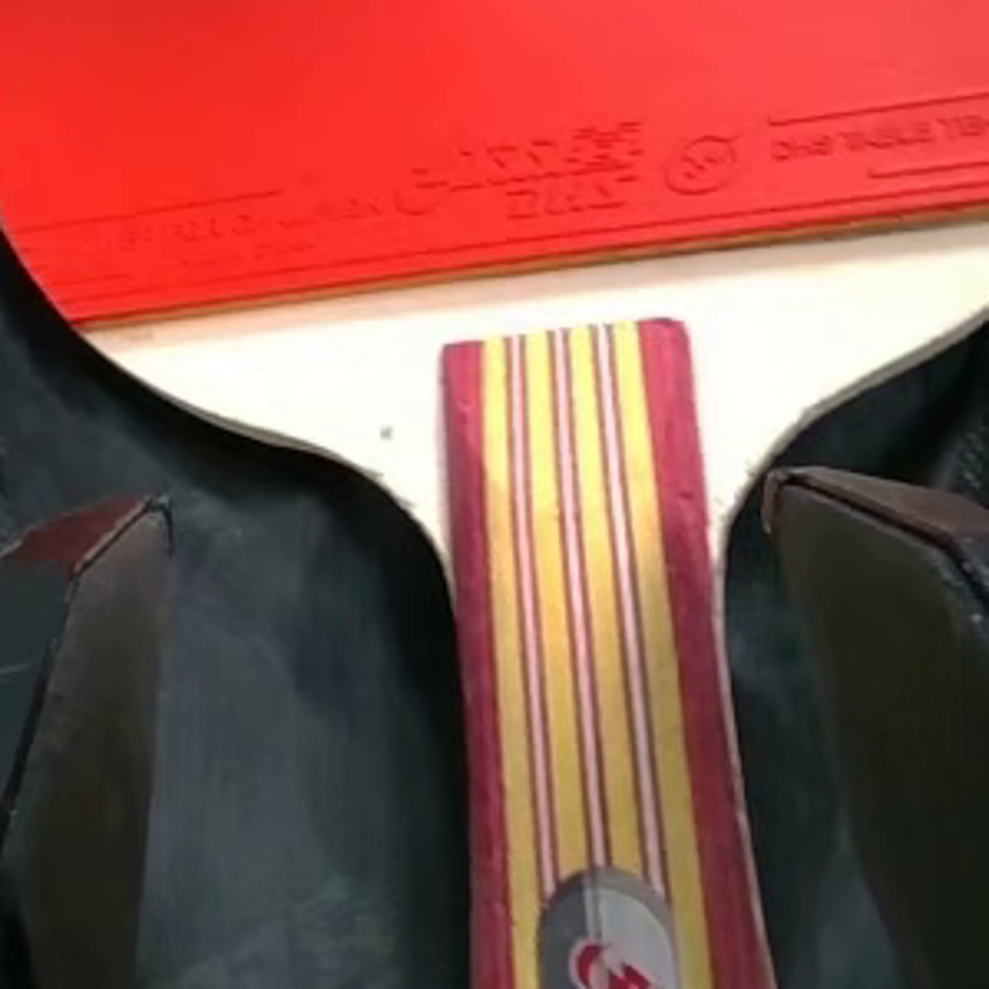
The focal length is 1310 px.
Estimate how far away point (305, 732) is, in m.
0.128
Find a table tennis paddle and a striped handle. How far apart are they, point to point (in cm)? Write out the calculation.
Table tennis paddle: pixel (540, 18), depth ≈ 14.1 cm
Striped handle: pixel (623, 970), depth ≈ 10.4 cm
Difference across the image ≈ 8.7 cm
Depth difference = 14.1 − 10.4 = 3.7 cm
Straight-line distance = √(difference across the image² + depth difference²) = √(8.7² + 3.7²) = 9.5 cm
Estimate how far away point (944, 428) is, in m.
0.127
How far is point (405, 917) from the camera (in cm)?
11.9
